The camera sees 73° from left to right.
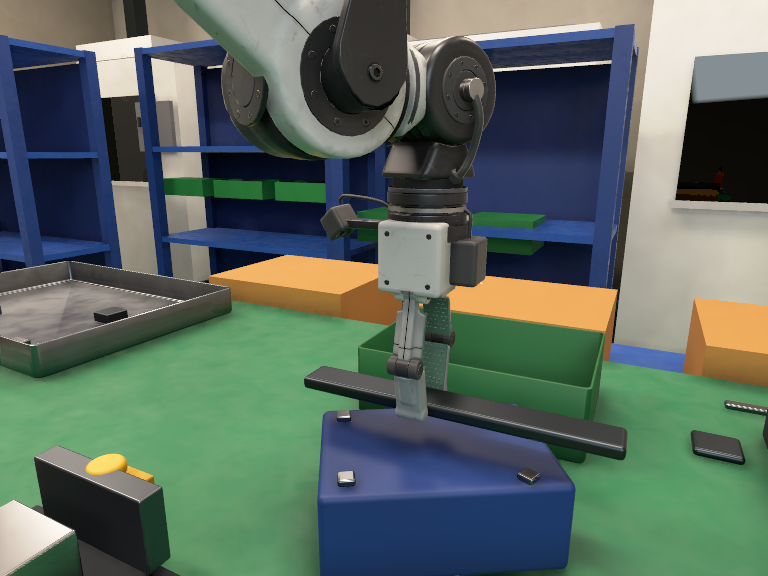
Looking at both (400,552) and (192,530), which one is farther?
(192,530)

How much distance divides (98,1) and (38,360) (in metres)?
6.56

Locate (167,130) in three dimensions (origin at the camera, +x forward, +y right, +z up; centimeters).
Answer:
(398.5, -165.6, 120.4)

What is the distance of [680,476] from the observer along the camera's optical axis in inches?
21.45

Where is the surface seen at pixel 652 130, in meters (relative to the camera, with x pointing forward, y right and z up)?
(2.597, 1.338, 0.785)

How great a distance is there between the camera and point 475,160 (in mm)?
2554

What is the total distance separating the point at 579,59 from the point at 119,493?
2.37m

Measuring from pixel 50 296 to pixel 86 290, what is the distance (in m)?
0.08

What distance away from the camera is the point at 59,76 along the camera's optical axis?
290.2cm

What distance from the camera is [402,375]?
0.41m

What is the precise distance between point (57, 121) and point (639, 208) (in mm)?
3259

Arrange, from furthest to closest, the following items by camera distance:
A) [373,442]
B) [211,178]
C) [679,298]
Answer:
1. [211,178]
2. [679,298]
3. [373,442]

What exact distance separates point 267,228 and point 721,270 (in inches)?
101.06

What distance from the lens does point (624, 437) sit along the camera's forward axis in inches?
15.33

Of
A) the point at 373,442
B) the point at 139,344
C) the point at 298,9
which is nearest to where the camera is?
the point at 298,9

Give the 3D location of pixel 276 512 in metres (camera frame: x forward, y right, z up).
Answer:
(0.489, -0.101, -0.211)

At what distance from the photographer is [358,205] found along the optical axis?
3.02 m

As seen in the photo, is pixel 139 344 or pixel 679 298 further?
pixel 679 298

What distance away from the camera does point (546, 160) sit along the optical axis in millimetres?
2405

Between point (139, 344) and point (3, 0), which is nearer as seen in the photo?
point (139, 344)

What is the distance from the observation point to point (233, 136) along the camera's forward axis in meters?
3.32

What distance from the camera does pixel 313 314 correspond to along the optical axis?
43.09 inches

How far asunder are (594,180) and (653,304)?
869mm
